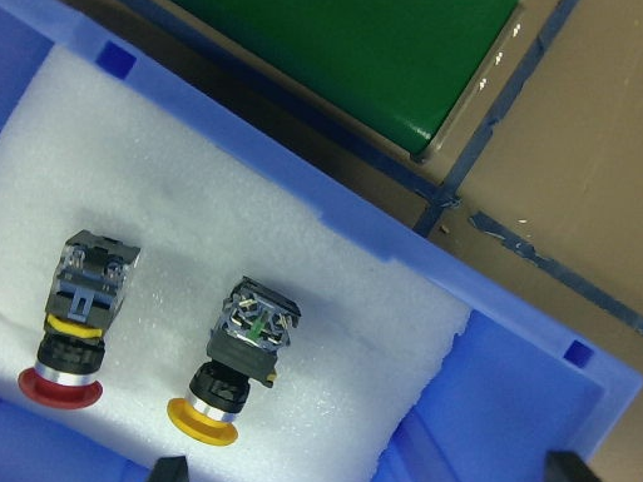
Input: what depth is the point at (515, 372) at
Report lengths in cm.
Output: approximately 27 cm
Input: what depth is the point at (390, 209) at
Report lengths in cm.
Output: approximately 34 cm
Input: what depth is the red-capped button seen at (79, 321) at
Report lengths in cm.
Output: approximately 26 cm
